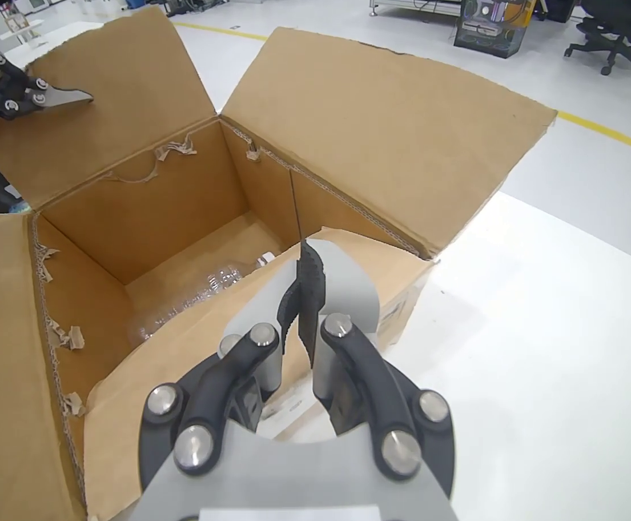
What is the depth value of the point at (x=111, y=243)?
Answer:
33.0 cm
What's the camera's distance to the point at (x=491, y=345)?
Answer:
29.5 cm
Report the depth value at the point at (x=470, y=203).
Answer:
17.3 cm
